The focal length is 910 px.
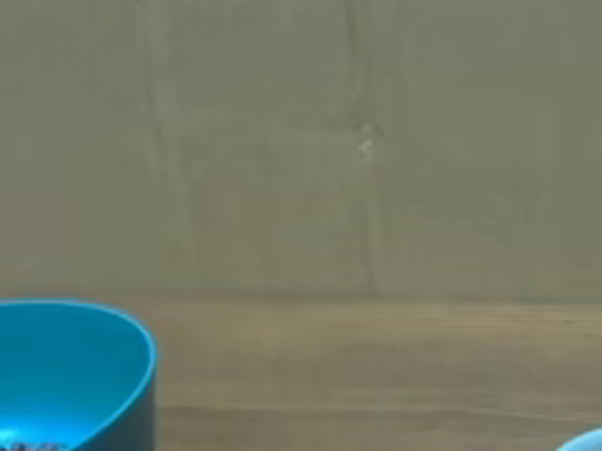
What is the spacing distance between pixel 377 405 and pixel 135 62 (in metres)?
0.301

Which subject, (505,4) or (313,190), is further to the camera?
(313,190)

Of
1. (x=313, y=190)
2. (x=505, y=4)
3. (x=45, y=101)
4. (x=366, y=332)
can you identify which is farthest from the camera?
(x=45, y=101)

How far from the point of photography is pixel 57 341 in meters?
0.429

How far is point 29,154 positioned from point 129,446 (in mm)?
421

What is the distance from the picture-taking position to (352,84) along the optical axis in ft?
2.029

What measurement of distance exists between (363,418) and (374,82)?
9.12 inches

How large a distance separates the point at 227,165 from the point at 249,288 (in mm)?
92

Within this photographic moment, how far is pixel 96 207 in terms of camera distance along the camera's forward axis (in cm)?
71.5

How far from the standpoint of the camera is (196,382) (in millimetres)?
569

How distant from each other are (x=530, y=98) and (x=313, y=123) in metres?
0.149

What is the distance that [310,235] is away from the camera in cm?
66.3

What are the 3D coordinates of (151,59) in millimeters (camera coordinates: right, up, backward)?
(-95, 110, -663)

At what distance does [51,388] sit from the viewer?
43.3 centimetres

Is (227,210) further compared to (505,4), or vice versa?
(227,210)

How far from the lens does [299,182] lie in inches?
25.73

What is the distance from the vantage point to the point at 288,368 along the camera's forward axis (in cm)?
57.3

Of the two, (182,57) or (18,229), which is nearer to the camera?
(182,57)

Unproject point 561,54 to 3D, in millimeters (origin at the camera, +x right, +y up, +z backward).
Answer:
(164, 109, -563)

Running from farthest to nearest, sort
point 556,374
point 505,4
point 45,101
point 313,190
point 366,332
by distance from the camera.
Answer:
point 45,101 > point 313,190 > point 366,332 > point 505,4 > point 556,374

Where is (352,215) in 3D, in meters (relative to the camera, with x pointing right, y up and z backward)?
(0.038, 0.007, -0.647)

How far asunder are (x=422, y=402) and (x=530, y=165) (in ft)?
0.604

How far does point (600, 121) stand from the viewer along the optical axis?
566 mm
